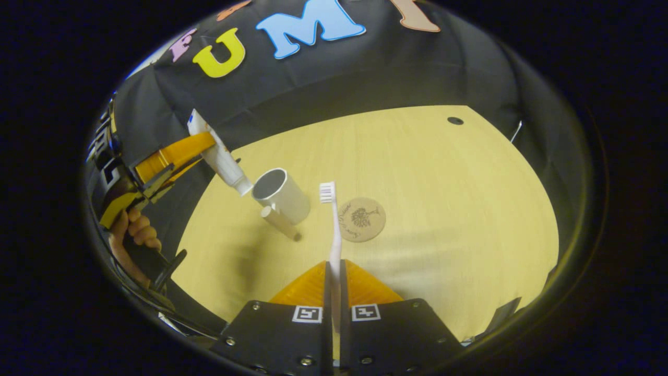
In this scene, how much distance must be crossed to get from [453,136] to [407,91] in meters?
0.263

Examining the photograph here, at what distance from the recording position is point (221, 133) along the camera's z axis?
28.23 inches

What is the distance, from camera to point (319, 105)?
0.570 m

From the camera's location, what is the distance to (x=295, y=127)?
0.669 m

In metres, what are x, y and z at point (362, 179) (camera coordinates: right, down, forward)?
(0.058, -0.030, 0.340)

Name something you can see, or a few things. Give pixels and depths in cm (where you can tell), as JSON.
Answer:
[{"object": "toothbrush", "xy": [336, 249], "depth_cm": 14.2}, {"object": "counter", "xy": [443, 198], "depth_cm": 25.4}, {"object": "cup", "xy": [282, 197], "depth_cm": 25.1}, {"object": "pale cylinder", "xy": [280, 223], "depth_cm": 23.2}, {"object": "tube", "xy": [216, 154]}, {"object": "round coaster", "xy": [362, 219], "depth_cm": 27.2}]

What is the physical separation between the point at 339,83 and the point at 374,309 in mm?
659

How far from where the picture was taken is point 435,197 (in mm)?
262

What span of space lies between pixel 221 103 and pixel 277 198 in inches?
29.75

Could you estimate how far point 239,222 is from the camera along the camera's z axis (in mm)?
356

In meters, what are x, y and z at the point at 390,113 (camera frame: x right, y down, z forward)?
(0.205, -0.329, 0.525)

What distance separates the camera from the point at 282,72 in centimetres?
46.0

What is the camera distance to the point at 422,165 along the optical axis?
31.9cm

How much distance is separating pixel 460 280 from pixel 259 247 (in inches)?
14.03

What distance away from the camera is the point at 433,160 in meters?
0.321

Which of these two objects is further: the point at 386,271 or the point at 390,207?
the point at 390,207

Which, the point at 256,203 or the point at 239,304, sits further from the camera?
the point at 256,203
